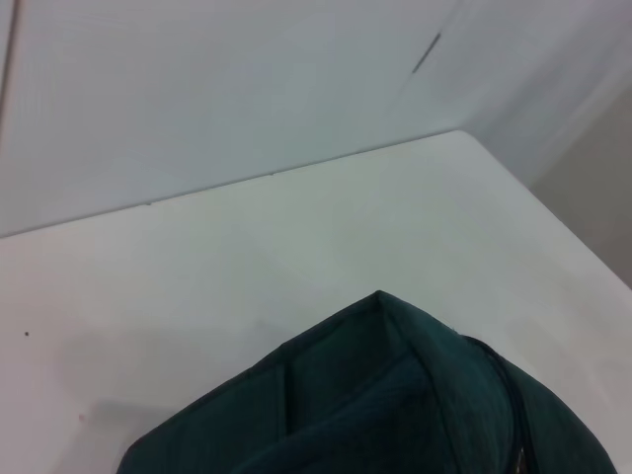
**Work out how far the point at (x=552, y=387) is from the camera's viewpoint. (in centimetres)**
54.1 cm.

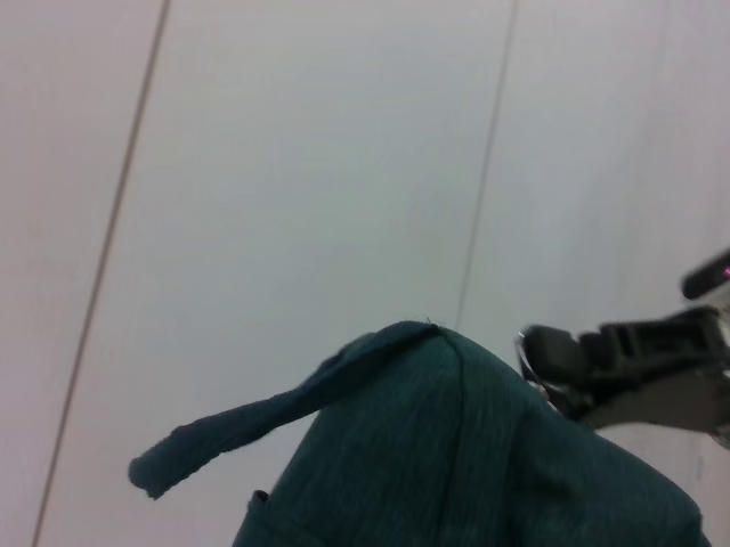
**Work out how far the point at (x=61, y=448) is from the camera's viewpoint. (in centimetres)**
43.7 cm.

